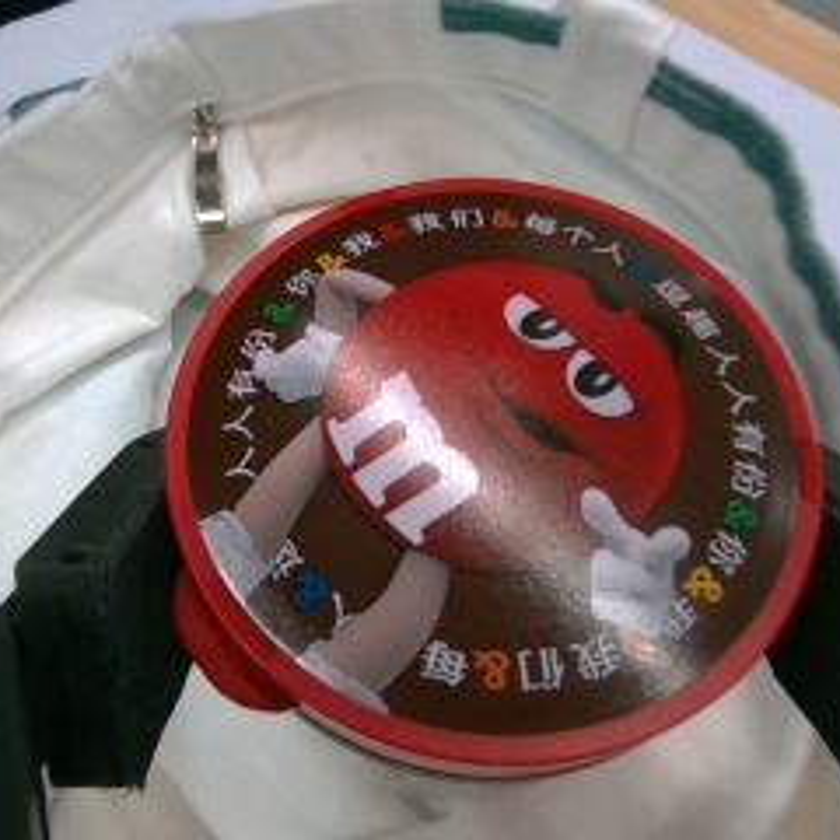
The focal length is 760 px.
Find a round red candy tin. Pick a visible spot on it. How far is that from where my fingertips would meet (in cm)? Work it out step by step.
Where the fingertips would meet: at (461, 463), depth ≈ 11.2 cm
Round red candy tin: at (491, 467), depth ≈ 7.8 cm
Ahead = object depth - fingertip depth = 7.8 - 11.2 = -3.4 cm
Right of the fingertips ≈ 0.0 cm
Down from the fingertips ≈ -0.2 cm
Distance = √(ahead² + right² + down²) = √((-3.4)² + 0.0² + (-0.2)²) = 3.4 cm
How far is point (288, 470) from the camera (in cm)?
7.8
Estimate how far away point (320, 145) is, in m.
0.227
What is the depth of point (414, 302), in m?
0.087
